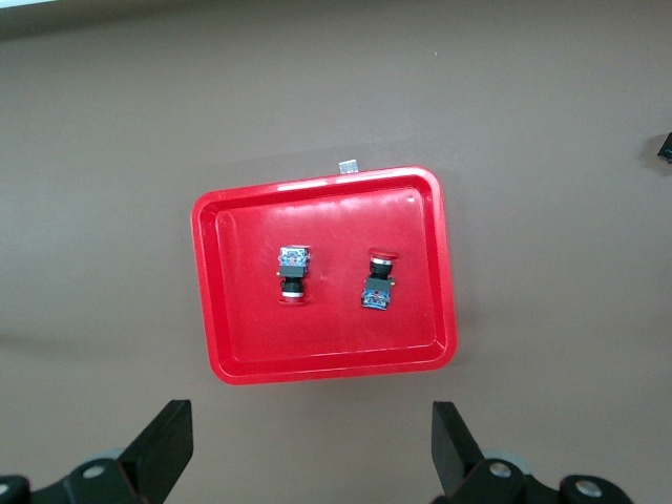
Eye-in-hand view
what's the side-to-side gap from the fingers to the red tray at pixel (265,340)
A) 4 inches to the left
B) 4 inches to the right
A
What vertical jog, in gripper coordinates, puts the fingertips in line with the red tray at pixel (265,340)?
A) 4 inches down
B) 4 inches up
A
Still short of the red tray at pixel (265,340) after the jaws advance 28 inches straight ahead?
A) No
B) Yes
A
